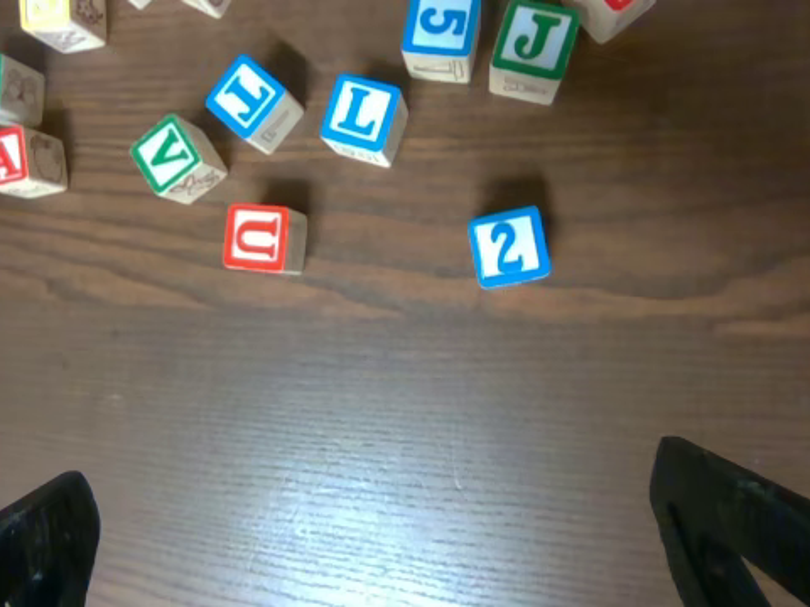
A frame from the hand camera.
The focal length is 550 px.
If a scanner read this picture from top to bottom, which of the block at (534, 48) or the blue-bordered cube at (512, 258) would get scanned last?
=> The blue-bordered cube.
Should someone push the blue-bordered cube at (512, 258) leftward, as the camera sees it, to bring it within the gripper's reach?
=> Yes.
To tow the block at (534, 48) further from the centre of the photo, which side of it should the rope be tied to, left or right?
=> Right.
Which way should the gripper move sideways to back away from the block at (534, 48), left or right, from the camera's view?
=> Left.
